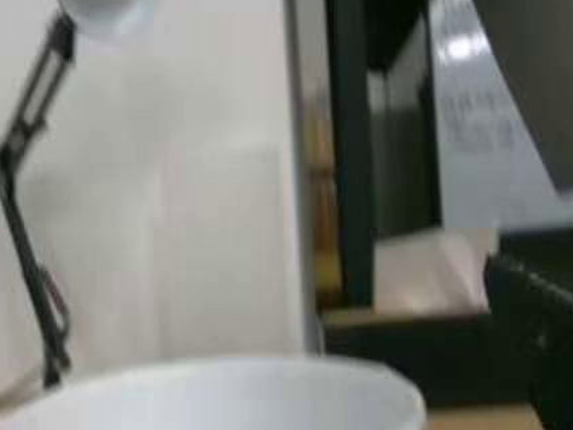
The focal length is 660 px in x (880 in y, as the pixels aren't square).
* **lens-to-point (163, 128) distance:** 87.4 cm
* **sensor-to-point (69, 103) distance:** 88.8 cm
* **range to point (227, 47):** 86.6 cm
* **3D distance between point (135, 161) and point (177, 130):** 6.9 cm
* **point (135, 161) vs point (553, 407) farther:** point (135, 161)
* **sensor-to-point (177, 130) distance:** 87.2 cm
* **Euclidean point (553, 407)–point (69, 103):** 86.3 cm
